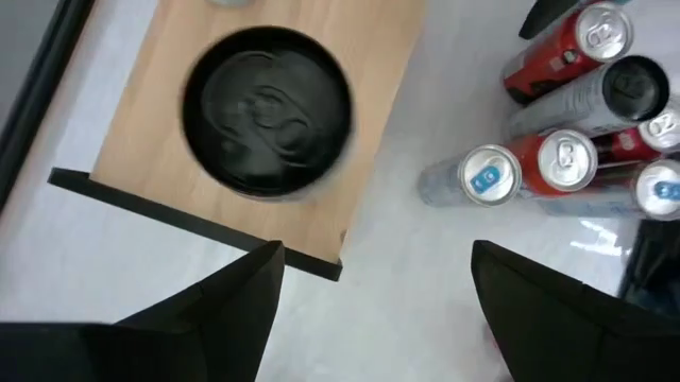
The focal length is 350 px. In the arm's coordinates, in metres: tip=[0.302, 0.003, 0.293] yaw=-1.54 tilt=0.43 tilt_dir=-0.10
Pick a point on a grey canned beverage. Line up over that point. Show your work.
Grey canned beverage: pixel (614, 99)
Where the gripper would land: (345, 235)
Error right in the picture ≈ 0.213 m
Error up in the picture ≈ 0.107 m
Picture right, in the arm's axes = (cos(yaw), sin(yaw)) = (cos(-1.54), sin(-1.54)) = (0.031, -1.000)
Picture up, in the arm's axes = (-sin(yaw), cos(yaw)) = (1.000, 0.031)
Move = error right · picture right + error up · picture up = 0.213 · (0.031, -1.000) + 0.107 · (1.000, 0.031) = (0.114, -0.210) m
New position = tip + move = (0.302, 0.003) + (0.114, -0.210) = (0.416, -0.207) m
Length of the move = √(0.114² + (-0.210)²) = 0.239 m
Lined up already (within 0.02 m)? 0.239 ≥ 0.02, so no
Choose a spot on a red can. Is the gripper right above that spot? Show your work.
Red can: pixel (556, 155)
Where the gripper would land: (345, 235)
Error right in the picture ≈ 0.186 m
Error up in the picture ≈ 0.068 m
Picture right, in the arm's axes = (cos(yaw), sin(yaw)) = (cos(-1.54), sin(-1.54)) = (0.031, -1.000)
Picture up, in the arm's axes = (-sin(yaw), cos(yaw)) = (1.000, 0.031)
Move = error right · picture right + error up · picture up = 0.186 · (0.031, -1.000) + 0.068 · (1.000, 0.031) = (0.074, -0.184) m
New position = tip + move = (0.302, 0.003) + (0.074, -0.184) = (0.376, -0.181) m
Length of the move = √(0.074² + (-0.184)²) = 0.198 m
Lined up (within 0.02 m)? 0.198 ≥ 0.02, so no
